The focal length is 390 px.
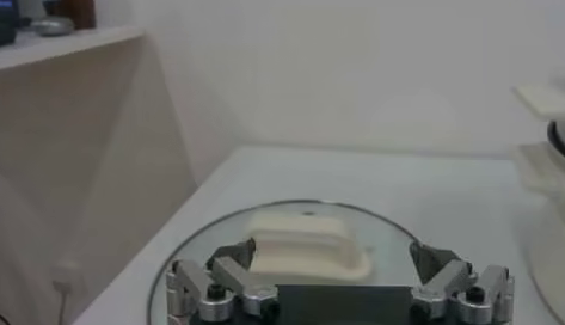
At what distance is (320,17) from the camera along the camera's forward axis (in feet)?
2.010

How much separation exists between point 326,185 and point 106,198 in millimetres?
547

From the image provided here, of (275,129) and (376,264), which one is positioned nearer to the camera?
(376,264)

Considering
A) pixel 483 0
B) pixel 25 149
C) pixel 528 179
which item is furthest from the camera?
pixel 25 149

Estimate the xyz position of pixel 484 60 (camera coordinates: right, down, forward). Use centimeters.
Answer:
(30.8, -15.6, 56.7)

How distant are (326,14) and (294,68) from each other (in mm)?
102

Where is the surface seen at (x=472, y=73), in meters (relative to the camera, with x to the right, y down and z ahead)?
(0.294, -0.138, 0.579)

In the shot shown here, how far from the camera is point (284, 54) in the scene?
65.3 centimetres

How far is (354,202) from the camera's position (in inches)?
20.69

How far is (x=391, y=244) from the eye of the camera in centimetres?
44.0

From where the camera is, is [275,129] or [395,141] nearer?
[395,141]

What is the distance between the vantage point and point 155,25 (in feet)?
2.284

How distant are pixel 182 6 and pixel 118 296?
0.471 metres

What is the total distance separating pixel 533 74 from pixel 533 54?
3.0 cm

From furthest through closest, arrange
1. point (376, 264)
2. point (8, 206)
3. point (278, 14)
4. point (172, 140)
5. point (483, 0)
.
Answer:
1. point (8, 206)
2. point (172, 140)
3. point (278, 14)
4. point (483, 0)
5. point (376, 264)

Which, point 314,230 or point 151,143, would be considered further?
point 151,143

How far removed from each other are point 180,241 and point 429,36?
1.506ft

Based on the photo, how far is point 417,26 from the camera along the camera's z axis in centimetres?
57.7

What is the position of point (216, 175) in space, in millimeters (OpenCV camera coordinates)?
(-102, 19, 633)

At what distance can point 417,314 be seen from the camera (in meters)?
0.146

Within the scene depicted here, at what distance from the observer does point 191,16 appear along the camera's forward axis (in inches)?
26.47

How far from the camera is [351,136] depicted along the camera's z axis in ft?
2.210

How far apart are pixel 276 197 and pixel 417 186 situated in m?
0.203
